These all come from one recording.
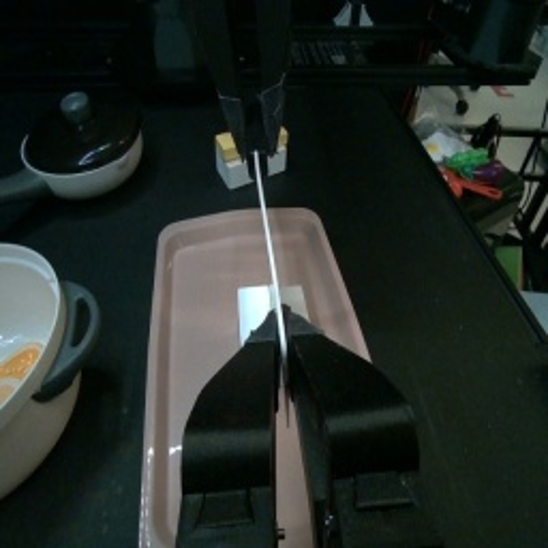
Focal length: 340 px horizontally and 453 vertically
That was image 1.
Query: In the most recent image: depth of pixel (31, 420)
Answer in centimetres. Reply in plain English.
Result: Depth: 17.2 cm.
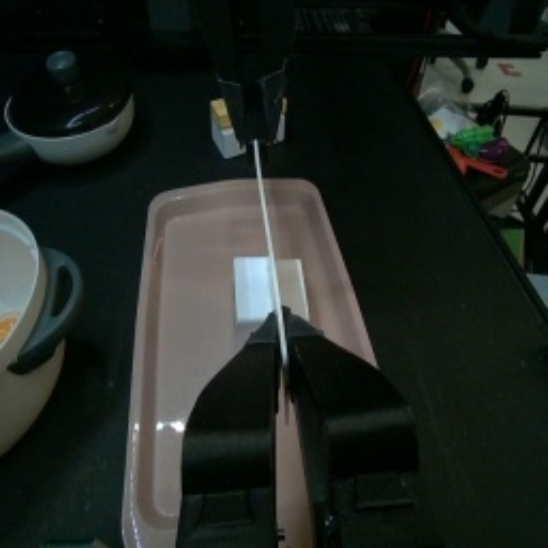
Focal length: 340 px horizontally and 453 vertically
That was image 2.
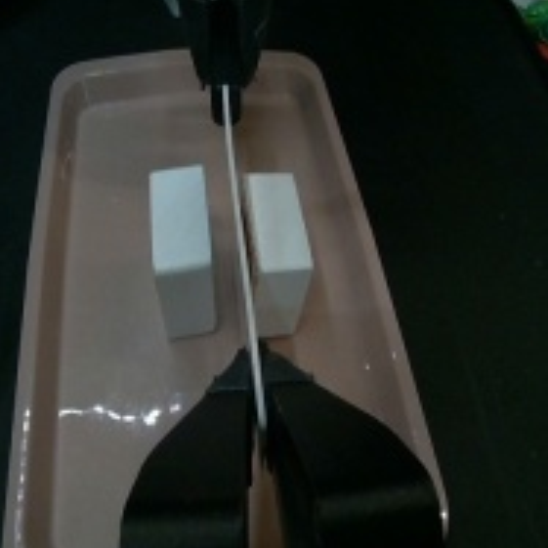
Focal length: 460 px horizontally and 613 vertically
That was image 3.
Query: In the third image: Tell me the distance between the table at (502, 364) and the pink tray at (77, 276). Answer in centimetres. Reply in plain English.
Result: Somewhere around 19.1 cm.
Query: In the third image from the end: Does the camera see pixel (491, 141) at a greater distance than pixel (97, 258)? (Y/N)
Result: Y
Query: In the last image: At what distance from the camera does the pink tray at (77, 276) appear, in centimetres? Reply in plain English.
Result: Maybe 19.9 cm.
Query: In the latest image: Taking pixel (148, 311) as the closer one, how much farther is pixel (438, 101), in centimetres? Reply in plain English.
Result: Pixel (438, 101) sits 9.8 cm further back.
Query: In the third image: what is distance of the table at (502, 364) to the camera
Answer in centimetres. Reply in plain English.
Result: That's 20.7 cm.
